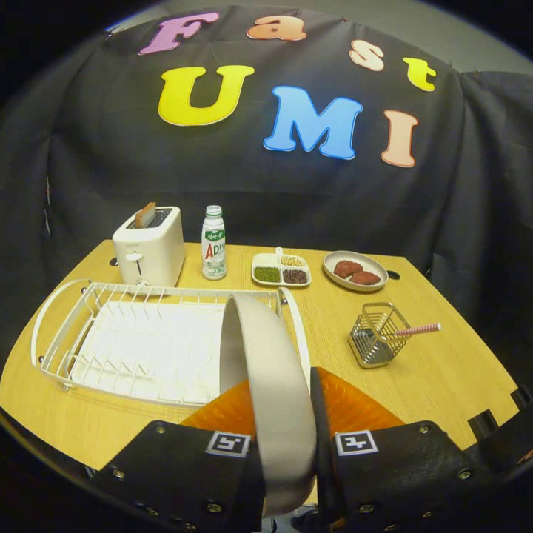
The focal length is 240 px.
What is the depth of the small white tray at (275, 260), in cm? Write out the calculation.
True size: about 15.7 cm
Opposite edges: (252, 264), (309, 268)
Size in pixels = sqrt((309 - 252)^2 + (268 - 264)^2) = 57 px
Depth = focal length * true size / size in pixels = 240 * 15.7 / 57 = 66.1 cm
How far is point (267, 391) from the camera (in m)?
0.084
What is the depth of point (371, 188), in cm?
89.5
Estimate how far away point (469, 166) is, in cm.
79.4
